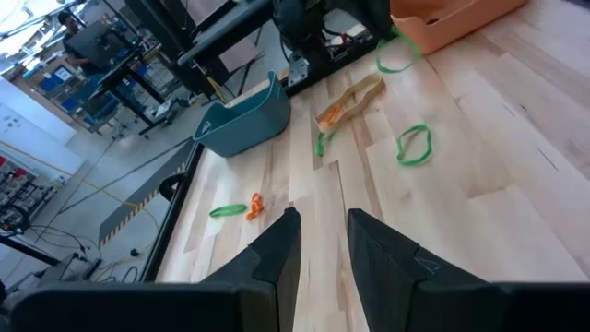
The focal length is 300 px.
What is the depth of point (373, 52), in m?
0.610
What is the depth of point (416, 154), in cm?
37.5
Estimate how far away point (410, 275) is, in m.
0.061
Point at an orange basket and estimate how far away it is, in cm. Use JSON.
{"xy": [422, 24], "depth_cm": 45.4}
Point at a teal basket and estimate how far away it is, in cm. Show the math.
Pixel: (234, 128)
Edges: (203, 144), (286, 95)
Size in the image = sqrt((286 - 203)^2 + (144 - 95)^2) = 96 px
Physical size ≈ 19.6 cm
Distance = focal length * physical size / size in the image = 300 * 19.6 / 96 = 61.2 cm
